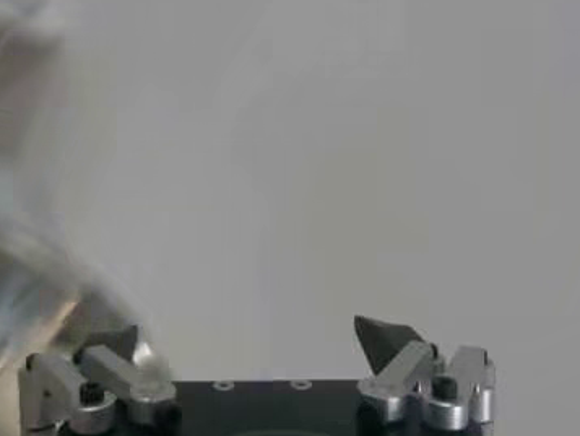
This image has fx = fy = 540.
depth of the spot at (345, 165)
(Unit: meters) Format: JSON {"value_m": 0.544}
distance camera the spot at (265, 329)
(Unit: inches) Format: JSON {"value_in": 22.1}
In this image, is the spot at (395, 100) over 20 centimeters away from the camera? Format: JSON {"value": true}
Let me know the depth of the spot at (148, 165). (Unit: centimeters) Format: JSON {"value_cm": 66.6}
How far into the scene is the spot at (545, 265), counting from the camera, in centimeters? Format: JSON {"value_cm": 45.3}
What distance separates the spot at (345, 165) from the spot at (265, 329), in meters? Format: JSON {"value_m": 0.187}
